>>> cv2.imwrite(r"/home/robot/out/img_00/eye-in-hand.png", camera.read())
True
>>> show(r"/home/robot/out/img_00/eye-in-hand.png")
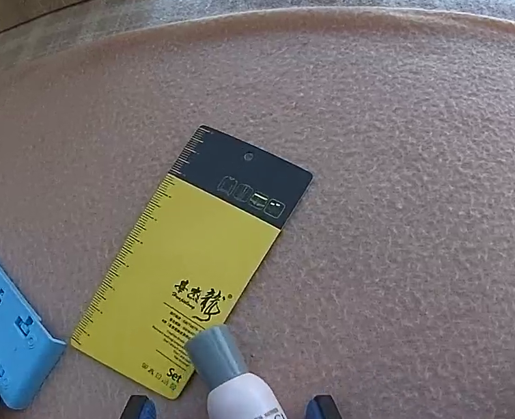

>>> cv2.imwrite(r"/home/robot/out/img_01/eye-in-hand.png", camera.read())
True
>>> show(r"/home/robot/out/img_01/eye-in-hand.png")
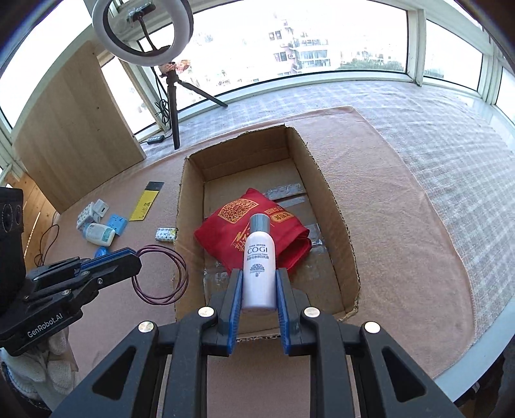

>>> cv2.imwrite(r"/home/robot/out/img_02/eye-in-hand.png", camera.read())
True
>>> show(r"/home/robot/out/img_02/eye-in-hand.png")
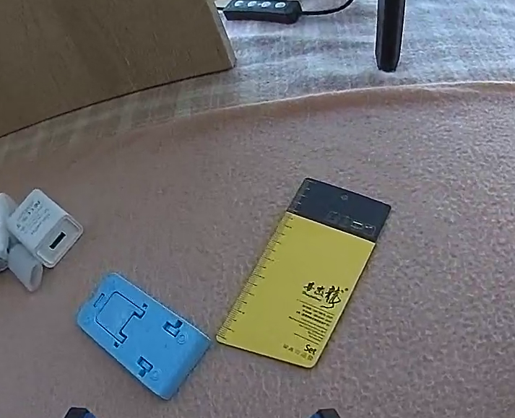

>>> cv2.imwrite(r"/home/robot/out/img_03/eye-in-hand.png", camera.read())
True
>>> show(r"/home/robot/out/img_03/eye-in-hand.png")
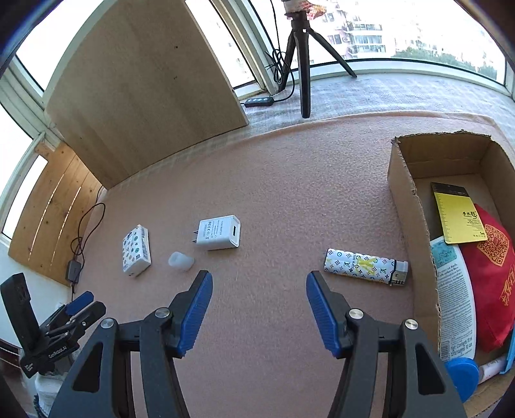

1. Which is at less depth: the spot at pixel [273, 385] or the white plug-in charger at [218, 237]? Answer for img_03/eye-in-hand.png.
Closer: the spot at pixel [273, 385]
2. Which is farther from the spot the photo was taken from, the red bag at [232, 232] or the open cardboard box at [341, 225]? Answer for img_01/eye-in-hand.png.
I'd go with the red bag.
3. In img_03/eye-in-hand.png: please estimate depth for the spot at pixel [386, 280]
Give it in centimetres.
It's 14.4 cm away.
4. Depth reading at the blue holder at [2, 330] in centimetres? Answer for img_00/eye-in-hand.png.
Somewhere near 14.6 cm.
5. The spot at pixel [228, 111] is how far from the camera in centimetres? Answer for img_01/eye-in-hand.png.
Roughly 47.0 cm from the viewpoint.
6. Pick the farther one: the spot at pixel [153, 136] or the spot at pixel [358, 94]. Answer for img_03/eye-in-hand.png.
The spot at pixel [153, 136] is more distant.
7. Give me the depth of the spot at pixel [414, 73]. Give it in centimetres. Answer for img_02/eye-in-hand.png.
Close to 27.4 cm.
